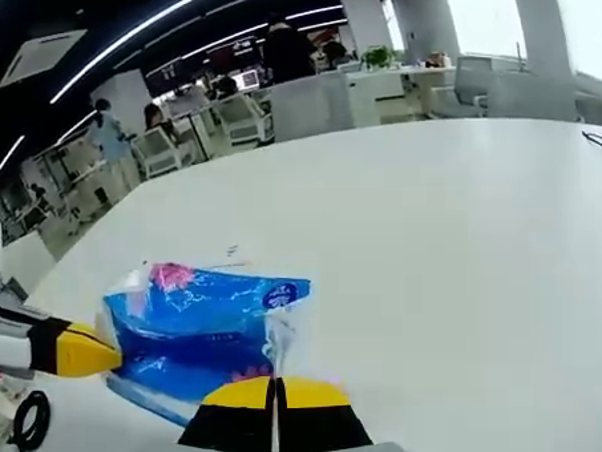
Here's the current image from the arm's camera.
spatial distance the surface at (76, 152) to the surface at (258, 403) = 5634 mm
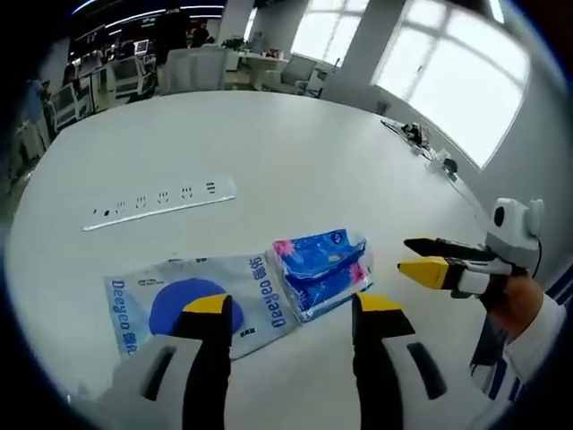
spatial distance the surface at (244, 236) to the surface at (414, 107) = 2342 mm
